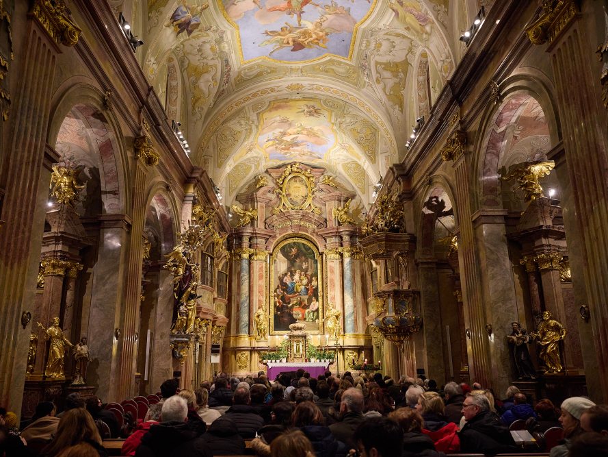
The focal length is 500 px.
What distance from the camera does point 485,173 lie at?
1091 centimetres

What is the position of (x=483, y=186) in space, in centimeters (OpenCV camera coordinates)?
(390, -92, 1093)

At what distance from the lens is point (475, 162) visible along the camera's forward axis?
10971mm

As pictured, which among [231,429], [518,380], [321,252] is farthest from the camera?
[321,252]

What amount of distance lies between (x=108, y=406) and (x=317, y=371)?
41.3 feet

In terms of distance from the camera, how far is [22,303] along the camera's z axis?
6521mm

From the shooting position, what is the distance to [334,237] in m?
23.8

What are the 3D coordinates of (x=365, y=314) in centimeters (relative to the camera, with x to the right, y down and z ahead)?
(279, 390, 2285)

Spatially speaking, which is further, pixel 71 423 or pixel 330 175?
pixel 330 175

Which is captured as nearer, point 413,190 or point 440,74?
point 440,74

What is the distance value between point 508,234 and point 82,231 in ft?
29.5

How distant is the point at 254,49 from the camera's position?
15921 mm

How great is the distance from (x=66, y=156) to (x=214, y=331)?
10.4 metres

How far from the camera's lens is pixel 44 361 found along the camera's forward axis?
942cm

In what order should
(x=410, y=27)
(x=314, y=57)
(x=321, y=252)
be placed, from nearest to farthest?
(x=410, y=27), (x=314, y=57), (x=321, y=252)

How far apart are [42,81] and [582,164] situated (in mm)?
7495

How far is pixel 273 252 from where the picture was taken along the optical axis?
2416cm

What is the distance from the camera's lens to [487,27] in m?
9.64

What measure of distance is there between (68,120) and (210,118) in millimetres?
7024

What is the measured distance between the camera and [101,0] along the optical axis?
885 cm

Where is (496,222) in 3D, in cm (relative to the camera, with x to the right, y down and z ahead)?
(408, -13, 1071)

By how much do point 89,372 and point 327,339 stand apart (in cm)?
1360
